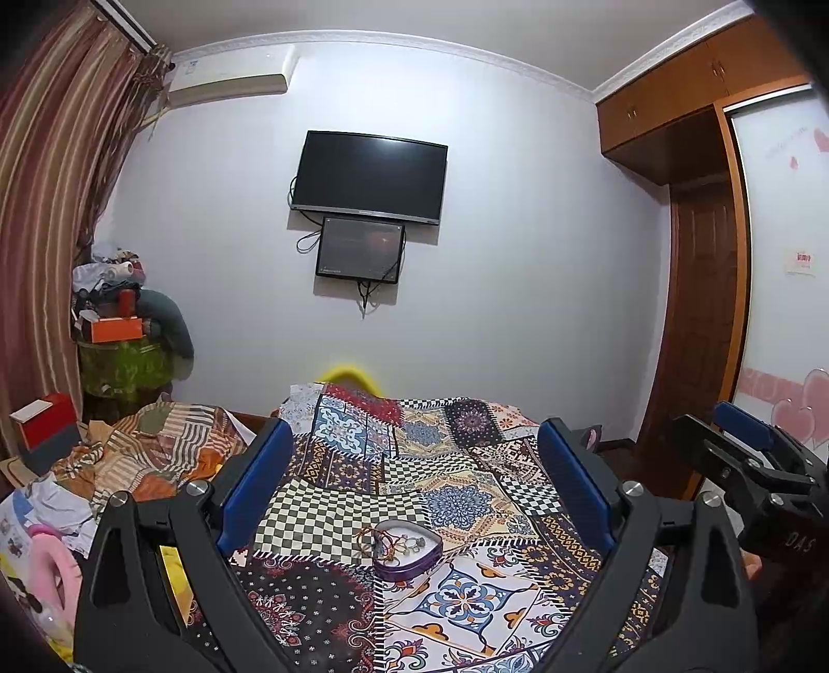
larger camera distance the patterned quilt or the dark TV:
the dark TV
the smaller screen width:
16 inches
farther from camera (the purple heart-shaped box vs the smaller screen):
the smaller screen
